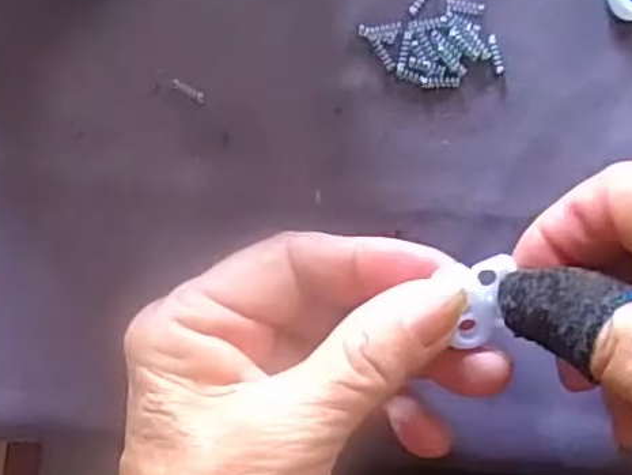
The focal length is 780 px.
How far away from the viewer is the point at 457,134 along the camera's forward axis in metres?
0.24

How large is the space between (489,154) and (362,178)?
0.04 m

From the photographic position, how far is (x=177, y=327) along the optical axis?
0.20 metres

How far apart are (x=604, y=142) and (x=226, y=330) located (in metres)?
0.13

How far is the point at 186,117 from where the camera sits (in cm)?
25.0

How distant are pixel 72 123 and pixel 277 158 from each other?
0.07 m

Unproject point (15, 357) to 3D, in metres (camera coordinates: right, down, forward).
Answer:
(-0.099, 0.040, 0.259)

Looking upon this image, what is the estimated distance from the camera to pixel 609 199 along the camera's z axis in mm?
176

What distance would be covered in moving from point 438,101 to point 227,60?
67 millimetres

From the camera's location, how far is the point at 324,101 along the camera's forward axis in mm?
247

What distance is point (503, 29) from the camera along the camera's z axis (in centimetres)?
24.0

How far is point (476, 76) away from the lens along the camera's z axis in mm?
241

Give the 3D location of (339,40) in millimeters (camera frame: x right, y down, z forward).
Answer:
(7, -60, 247)

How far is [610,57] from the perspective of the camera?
9.26 inches

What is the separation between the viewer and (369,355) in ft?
0.60

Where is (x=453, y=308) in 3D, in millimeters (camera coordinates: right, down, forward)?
(34, 18, 189)

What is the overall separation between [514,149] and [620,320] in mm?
84
